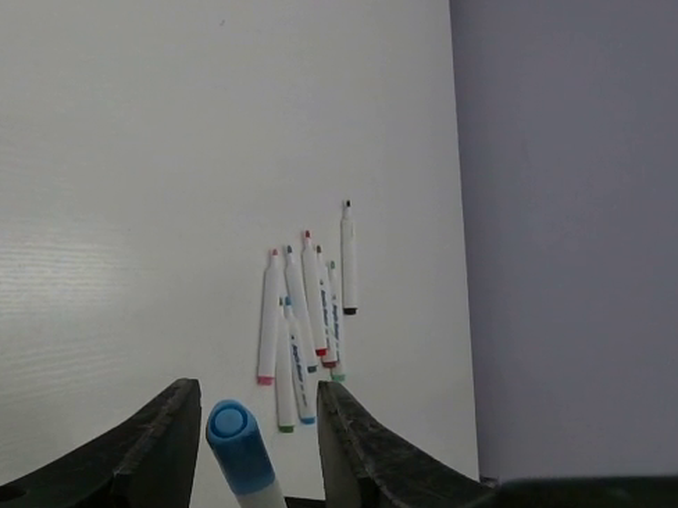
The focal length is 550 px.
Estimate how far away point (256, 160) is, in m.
0.437
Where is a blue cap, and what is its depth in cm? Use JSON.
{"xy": [234, 432], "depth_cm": 13.0}
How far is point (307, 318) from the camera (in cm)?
47.7
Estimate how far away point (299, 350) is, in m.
0.467
